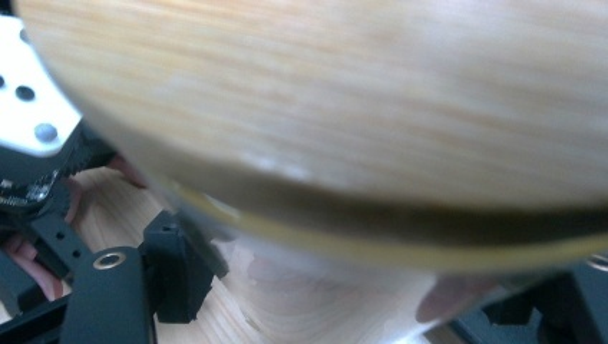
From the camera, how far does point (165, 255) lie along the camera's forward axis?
7.0 cm

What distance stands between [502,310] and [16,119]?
0.142m

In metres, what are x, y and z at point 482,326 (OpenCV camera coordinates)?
(0.093, 0.080, 0.160)

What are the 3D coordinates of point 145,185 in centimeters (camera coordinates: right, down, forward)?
(-10.9, 0.9, 21.5)

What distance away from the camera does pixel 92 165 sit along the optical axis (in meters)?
0.167

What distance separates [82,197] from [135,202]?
0.038 metres

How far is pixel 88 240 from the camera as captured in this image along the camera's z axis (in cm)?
19.5

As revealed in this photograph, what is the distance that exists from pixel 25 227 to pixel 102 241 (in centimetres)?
7.6

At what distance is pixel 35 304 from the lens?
4.60 inches

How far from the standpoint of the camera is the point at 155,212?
8.10 inches

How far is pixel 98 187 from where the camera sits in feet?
0.708

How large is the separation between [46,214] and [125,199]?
8.3 cm

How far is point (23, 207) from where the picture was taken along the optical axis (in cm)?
12.3

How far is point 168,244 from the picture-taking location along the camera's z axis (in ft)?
0.228

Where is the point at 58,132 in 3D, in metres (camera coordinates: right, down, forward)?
(-0.075, -0.012, 0.095)

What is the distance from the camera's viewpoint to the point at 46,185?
13.1 centimetres
